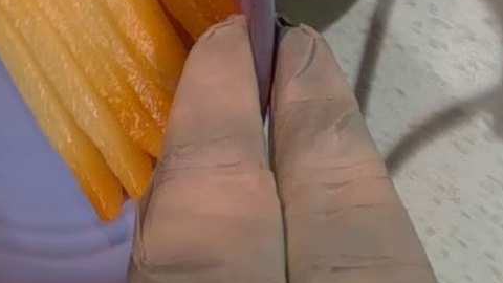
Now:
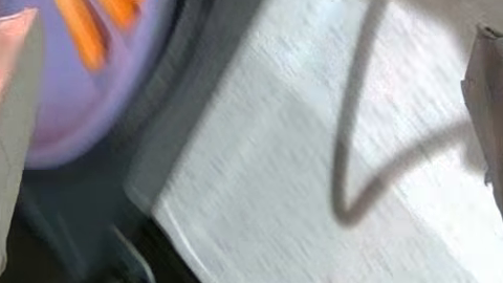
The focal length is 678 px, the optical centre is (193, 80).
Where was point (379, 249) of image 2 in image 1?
[460, 202]
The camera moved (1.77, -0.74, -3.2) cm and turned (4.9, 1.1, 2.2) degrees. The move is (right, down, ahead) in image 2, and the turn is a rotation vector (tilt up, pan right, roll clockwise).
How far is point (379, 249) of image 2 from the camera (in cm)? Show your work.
Match in image 1: (460, 202)
Lens distortion: small
Corrected for the turn = (460, 202) rotated by (-4.9, -1.1, -2.2) degrees = (456, 251)
Parallax in x = 456 - 379 = 77 px
Pixels from centre = 456 - 193 = 263 px
Depth = (focal length * move right - pixels from centre * move ahead) / parallax = (678 * 1.77 - 263 * (-3.2)) / 77 = (1200.06 - (-841.6)) / 77 = 2041.66 / 77 = 26.5 cm
